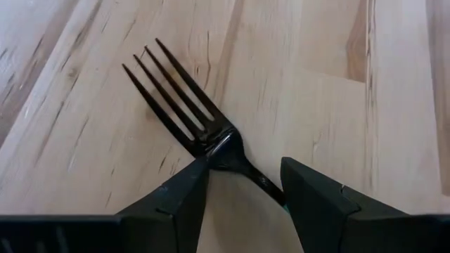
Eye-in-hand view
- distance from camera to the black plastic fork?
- 4.3 inches
